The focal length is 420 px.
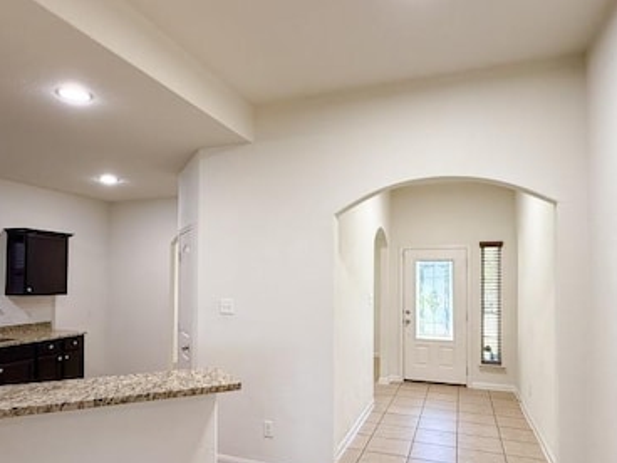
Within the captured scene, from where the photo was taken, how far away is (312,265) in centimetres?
311

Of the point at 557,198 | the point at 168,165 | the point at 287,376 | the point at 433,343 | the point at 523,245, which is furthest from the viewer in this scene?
the point at 433,343

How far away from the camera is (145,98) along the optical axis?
2.58m

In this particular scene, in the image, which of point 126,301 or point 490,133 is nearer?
point 490,133

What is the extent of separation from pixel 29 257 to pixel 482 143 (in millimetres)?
4807

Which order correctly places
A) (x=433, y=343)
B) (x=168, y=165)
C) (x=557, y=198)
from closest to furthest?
(x=557, y=198)
(x=168, y=165)
(x=433, y=343)

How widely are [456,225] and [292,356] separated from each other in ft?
12.7

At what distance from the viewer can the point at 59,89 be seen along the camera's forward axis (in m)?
2.47

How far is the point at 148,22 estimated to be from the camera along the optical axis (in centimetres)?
229

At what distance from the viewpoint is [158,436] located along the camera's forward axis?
1.48 metres

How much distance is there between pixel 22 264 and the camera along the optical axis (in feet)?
15.2

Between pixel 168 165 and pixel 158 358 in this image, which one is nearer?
pixel 168 165

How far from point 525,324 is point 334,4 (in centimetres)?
432

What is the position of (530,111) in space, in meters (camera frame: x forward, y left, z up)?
(2.73, -1.36, 0.72)

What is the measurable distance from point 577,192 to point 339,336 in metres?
1.89

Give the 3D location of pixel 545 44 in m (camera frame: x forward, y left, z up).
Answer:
(2.56, -1.35, 1.05)

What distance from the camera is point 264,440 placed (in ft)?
10.3

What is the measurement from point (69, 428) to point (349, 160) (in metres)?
2.37

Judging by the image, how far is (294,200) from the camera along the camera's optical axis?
10.5ft

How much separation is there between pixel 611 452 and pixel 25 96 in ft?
12.4

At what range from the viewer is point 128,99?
2.61m

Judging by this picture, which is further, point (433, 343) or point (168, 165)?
point (433, 343)

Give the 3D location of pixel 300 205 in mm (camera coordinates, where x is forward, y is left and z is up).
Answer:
(3189, 68, 175)
